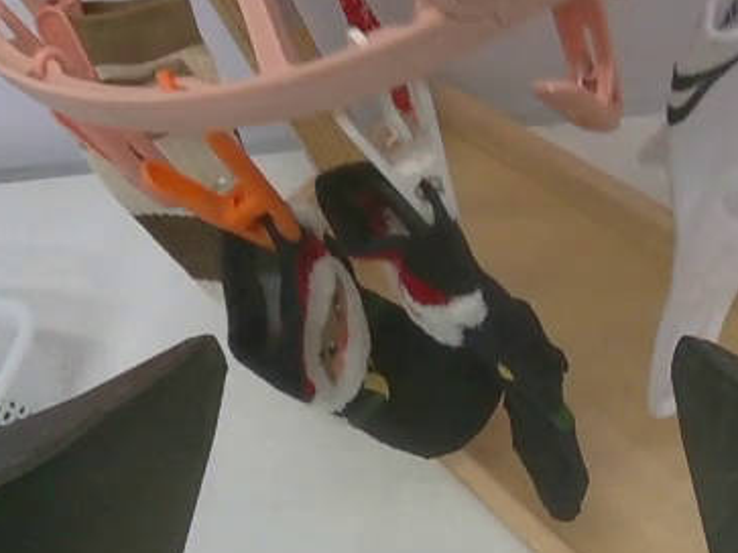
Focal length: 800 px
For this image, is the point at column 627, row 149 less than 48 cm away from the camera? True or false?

False

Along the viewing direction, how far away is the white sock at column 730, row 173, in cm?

33 cm

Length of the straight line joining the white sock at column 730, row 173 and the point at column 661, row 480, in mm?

240 mm

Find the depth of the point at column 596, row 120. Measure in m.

0.24 m

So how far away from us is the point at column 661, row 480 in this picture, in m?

0.49 m

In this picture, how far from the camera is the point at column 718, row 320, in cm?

42 cm

